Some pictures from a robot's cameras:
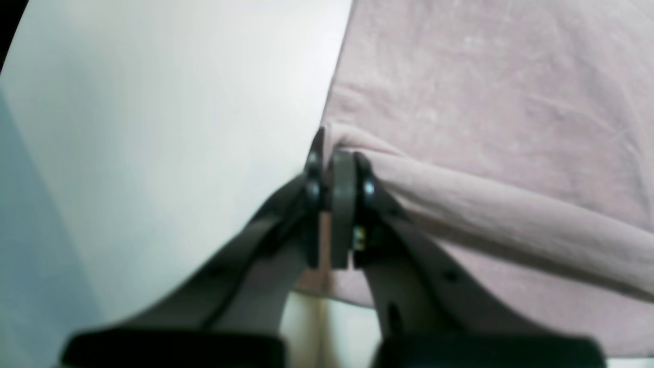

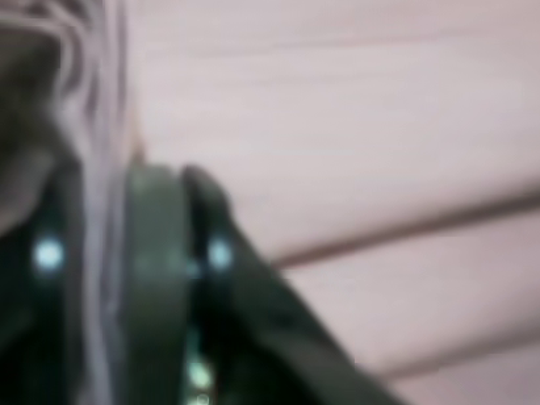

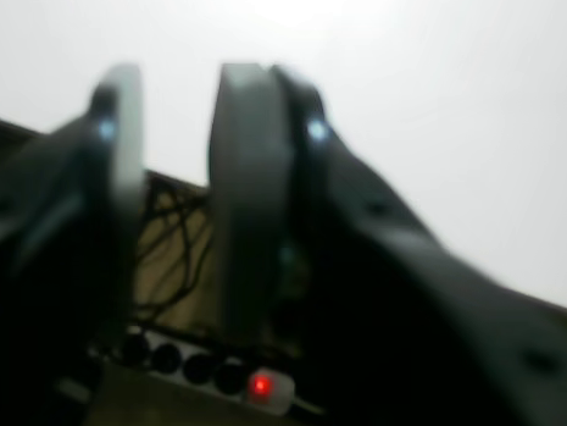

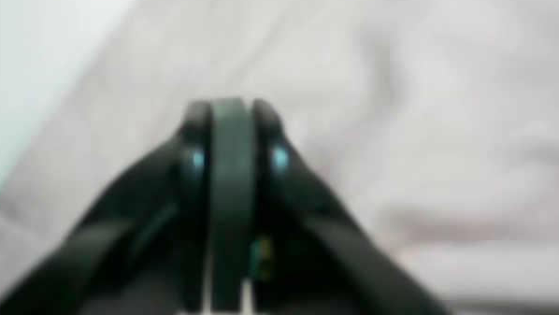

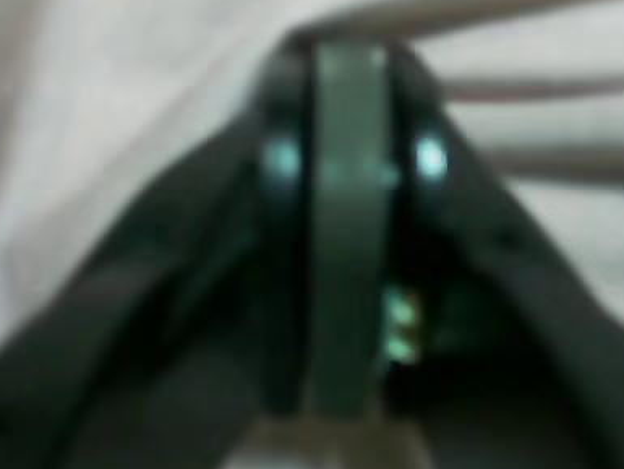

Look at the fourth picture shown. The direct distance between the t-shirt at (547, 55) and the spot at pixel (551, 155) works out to 4 centimetres.
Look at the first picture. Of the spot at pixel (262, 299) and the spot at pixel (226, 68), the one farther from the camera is the spot at pixel (226, 68).
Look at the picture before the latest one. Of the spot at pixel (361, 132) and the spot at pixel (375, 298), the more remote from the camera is the spot at pixel (361, 132).
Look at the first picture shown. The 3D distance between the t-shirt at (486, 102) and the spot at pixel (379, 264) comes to 13 centimetres.
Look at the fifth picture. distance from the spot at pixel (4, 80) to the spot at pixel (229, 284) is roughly 5 centimetres
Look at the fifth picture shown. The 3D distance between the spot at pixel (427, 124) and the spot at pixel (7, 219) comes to 6 centimetres.
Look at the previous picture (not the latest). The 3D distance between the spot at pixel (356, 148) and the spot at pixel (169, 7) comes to 10 centimetres.
